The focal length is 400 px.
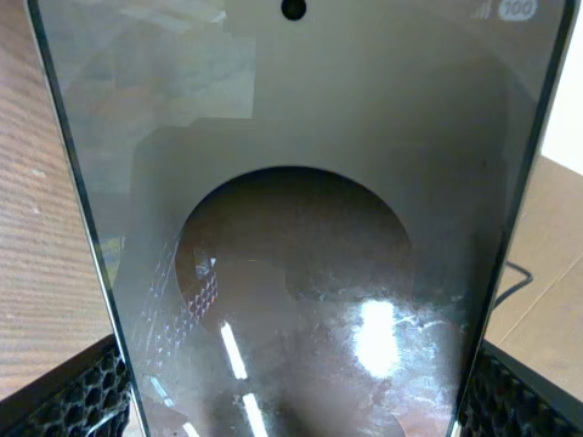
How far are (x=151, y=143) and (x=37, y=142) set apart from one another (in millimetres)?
102

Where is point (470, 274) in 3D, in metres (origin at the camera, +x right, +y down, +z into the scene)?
(0.035, 0.011, 0.075)

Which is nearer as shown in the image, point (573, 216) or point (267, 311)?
point (267, 311)

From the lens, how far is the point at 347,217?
0.073 meters

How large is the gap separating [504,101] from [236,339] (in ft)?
0.223

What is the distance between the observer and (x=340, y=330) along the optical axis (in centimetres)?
8.2

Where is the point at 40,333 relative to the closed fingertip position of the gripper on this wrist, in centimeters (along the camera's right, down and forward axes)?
(-12.7, 2.4, 10.4)

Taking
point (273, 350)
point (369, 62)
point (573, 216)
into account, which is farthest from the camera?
point (573, 216)

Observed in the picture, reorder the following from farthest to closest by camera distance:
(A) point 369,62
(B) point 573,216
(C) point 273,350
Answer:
(B) point 573,216
(C) point 273,350
(A) point 369,62

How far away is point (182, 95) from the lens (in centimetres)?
6.6

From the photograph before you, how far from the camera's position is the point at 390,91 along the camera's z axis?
64 mm

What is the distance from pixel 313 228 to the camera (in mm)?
75

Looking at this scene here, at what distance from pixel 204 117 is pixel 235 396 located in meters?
0.064

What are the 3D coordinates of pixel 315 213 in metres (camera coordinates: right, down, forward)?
(0.004, -0.001, 0.073)

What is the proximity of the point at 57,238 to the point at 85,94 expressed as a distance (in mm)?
131

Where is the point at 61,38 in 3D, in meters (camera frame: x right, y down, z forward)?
(-0.035, -0.028, 0.061)

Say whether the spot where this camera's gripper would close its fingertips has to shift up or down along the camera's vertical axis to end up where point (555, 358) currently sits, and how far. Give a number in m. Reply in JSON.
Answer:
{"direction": "down", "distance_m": 0.218}

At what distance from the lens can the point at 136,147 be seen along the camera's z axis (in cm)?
6.9

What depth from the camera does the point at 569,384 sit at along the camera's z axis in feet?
2.213

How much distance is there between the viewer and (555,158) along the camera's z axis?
0.786m

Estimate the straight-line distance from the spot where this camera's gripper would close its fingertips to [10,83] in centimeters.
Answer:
12.3

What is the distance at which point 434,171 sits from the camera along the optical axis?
0.068 metres

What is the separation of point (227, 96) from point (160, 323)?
49 millimetres

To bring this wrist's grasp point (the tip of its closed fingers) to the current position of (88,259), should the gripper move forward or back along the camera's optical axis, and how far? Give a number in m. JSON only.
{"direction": "forward", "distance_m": 0.096}

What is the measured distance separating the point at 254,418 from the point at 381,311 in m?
0.043

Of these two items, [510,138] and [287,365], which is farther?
[287,365]
